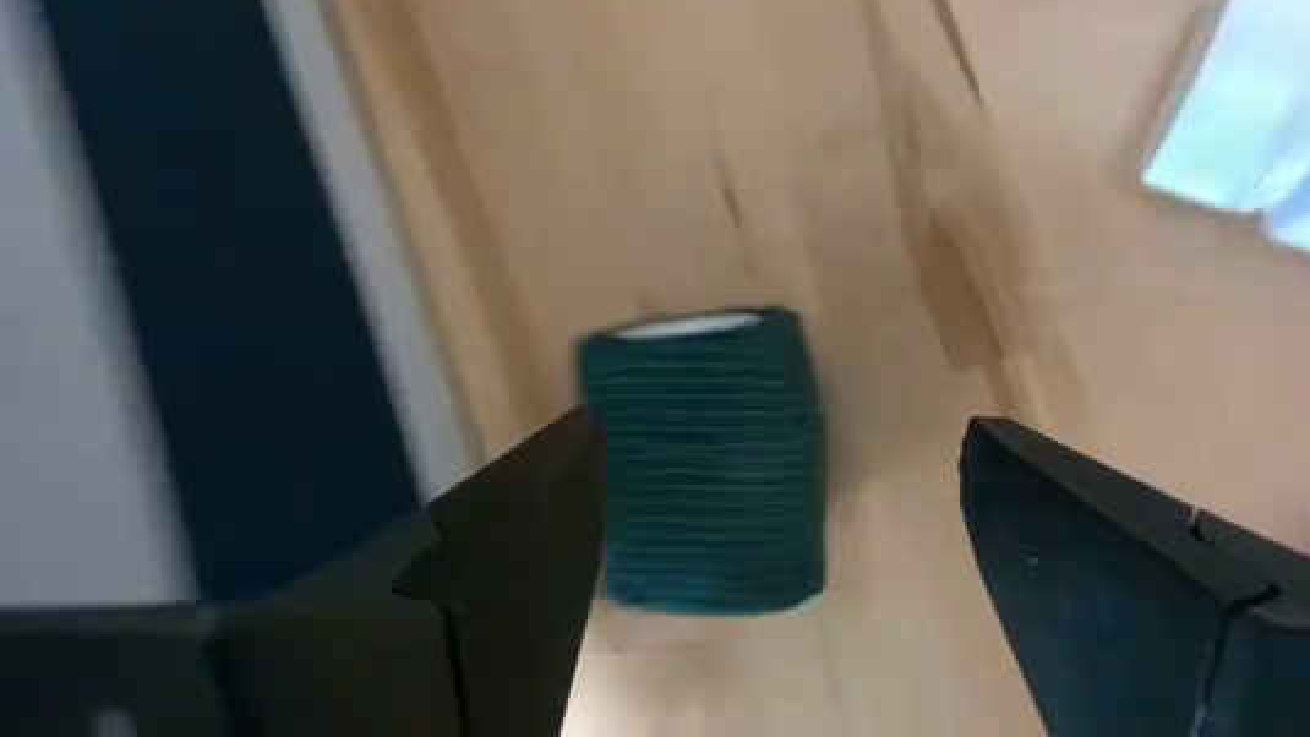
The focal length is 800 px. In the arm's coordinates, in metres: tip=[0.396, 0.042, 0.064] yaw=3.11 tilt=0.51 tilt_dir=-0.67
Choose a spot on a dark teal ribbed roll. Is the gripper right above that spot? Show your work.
Dark teal ribbed roll: pixel (706, 456)
Going straight down, the gripper lands at: (891, 376)
Offset right in the image ≈ -0.027 m
Offset up in the image ≈ -0.012 m
Image right, in the arm's axes = (cos(yaw), sin(yaw)) = (cos(3.11), sin(3.11)) = (-1.000, 0.032)
Image up, in the arm's axes = (-sin(yaw), cos(yaw)) = (-0.032, -1.000)
Move = offset right × image right + offset up × image up = -0.027 × (-1.000, 0.032) + (-0.012) × (-0.032, -1.000) = (0.027, 0.011) m
New position = tip + move = (0.396, 0.042) + (0.027, 0.011) = (0.423, 0.053) m
Distance to move = √(0.027² + 0.011²) = 0.029 m
Lined up (within 0.02 m)? 0.029 ≥ 0.02, so no
